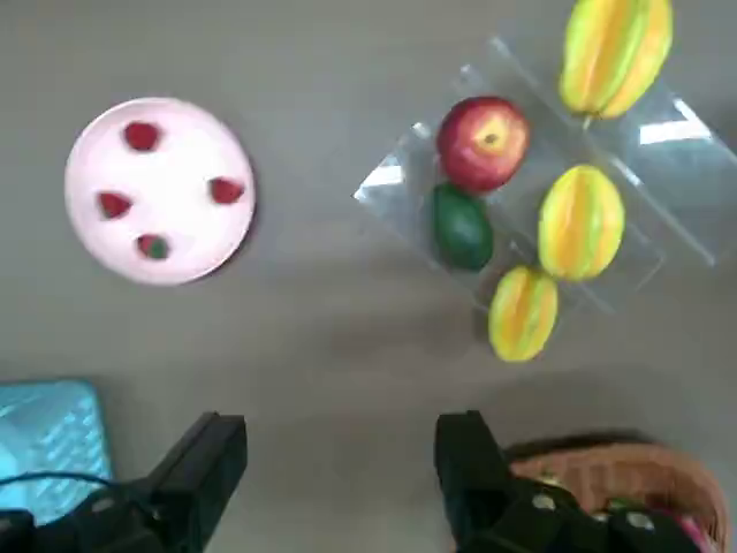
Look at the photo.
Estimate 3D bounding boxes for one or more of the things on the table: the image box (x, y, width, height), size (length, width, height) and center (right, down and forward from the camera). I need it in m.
pink plate: [66, 98, 190, 188]; [0.197, 0.194, 0.025]; [-0.229, -0.093, 0.497] m

